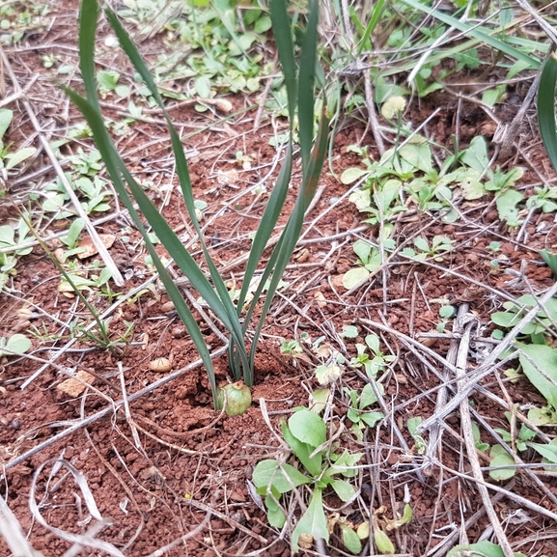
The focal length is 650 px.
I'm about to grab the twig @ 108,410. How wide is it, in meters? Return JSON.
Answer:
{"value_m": 0.003}
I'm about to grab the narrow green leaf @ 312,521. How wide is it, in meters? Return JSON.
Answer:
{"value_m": 0.015}
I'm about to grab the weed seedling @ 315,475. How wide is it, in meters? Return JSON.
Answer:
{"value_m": 0.051}
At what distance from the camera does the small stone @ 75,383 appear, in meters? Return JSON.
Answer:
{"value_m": 0.378}
